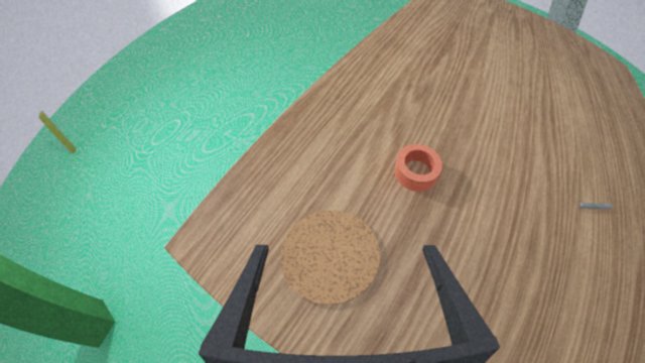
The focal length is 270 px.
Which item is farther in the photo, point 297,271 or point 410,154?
point 410,154

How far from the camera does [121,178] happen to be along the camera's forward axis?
4.483 ft

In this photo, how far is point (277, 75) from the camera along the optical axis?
1695 mm

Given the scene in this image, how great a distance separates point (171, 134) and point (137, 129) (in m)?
0.423

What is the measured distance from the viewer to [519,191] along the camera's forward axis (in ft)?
0.800

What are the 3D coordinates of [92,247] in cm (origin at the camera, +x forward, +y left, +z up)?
(111.2, 135.2, -38.8)

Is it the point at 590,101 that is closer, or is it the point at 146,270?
the point at 590,101

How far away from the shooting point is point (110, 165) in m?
1.455

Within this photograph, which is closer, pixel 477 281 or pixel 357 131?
pixel 477 281

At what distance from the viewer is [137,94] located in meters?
1.926

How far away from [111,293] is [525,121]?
1.645m

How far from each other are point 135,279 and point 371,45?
1345mm

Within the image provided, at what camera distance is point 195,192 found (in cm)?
123.5

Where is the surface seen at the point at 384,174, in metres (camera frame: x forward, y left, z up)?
(0.277, -0.066, 0.007)

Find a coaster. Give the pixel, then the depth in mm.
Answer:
[330,257], 231 mm

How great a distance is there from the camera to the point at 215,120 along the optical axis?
151.5 centimetres

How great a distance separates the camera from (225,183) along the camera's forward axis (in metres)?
0.295

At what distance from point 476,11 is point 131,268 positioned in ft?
5.548
